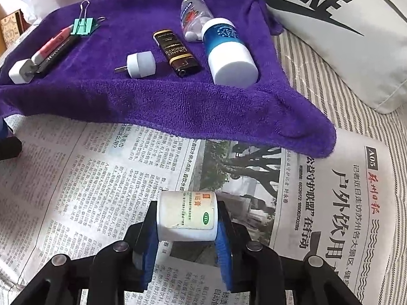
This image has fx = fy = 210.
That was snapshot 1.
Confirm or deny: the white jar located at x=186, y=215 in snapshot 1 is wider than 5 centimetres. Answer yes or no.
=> No
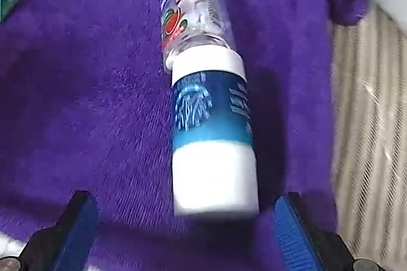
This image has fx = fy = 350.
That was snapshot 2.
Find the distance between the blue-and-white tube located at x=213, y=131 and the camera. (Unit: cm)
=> Roughly 14.3 centimetres
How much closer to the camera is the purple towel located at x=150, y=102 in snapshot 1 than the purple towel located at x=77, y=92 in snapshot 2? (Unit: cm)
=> 6.3 centimetres
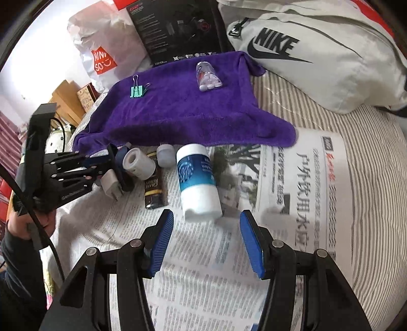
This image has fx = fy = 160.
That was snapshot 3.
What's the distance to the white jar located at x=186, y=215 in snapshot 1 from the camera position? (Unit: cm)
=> Roughly 10.1 centimetres
